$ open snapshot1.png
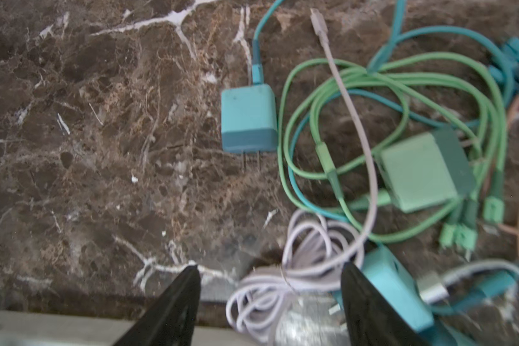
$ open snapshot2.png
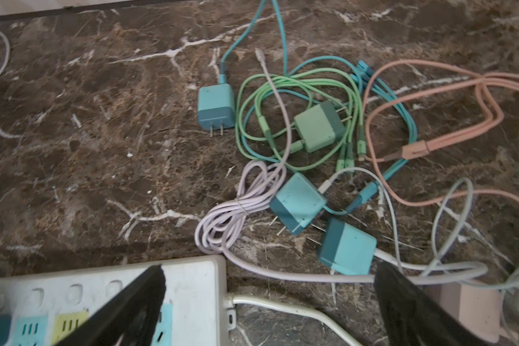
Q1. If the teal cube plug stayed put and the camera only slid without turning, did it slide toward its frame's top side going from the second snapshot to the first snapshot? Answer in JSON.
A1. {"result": "no"}

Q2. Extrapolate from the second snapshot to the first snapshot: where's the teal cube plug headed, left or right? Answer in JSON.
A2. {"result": "left"}

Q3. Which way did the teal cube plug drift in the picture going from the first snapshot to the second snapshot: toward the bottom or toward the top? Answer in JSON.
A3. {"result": "toward the bottom"}

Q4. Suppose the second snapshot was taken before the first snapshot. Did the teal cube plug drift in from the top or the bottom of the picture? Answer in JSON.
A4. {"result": "the bottom"}

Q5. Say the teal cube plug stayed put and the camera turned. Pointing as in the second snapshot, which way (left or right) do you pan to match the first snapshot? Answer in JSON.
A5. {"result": "right"}

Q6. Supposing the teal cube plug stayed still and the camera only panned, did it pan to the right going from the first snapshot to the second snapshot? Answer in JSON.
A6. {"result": "no"}

